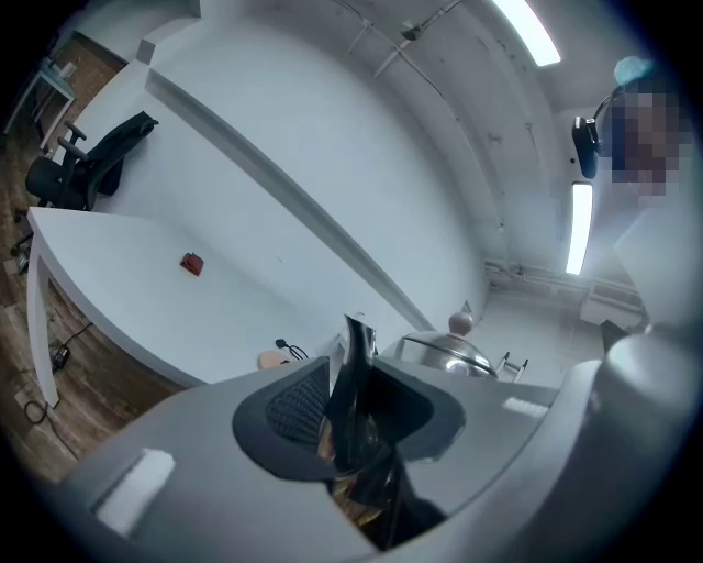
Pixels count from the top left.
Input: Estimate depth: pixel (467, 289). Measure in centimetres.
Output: 232.4 cm
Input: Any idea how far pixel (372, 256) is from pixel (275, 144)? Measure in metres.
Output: 1.145 m
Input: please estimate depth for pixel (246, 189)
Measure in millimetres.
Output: 987 mm
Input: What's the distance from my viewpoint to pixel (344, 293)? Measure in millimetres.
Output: 1505 mm
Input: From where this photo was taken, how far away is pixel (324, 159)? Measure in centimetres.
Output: 107.3 cm
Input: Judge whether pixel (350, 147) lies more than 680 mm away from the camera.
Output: Yes
